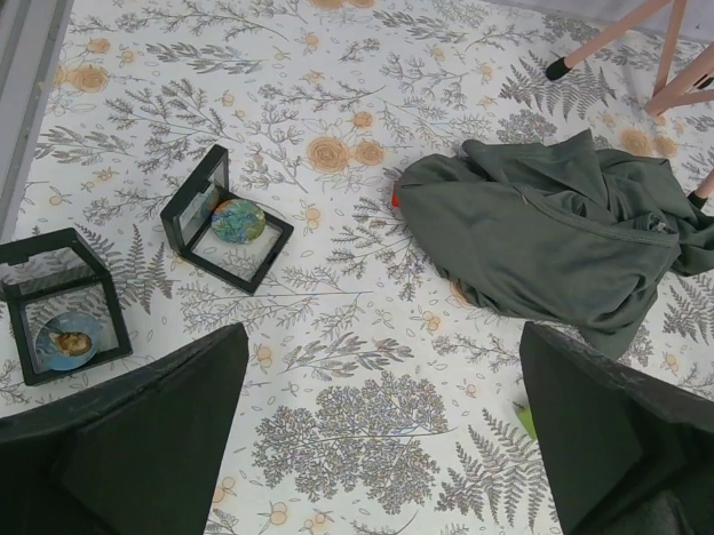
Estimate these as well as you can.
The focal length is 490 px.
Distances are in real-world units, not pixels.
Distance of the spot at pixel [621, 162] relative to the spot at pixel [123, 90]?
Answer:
Roughly 48.1 cm in a straight line.
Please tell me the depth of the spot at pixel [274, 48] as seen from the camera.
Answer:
Roughly 50.6 cm from the viewpoint.
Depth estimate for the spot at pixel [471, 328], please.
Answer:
Looks like 43.1 cm.
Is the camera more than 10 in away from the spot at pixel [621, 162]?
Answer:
yes
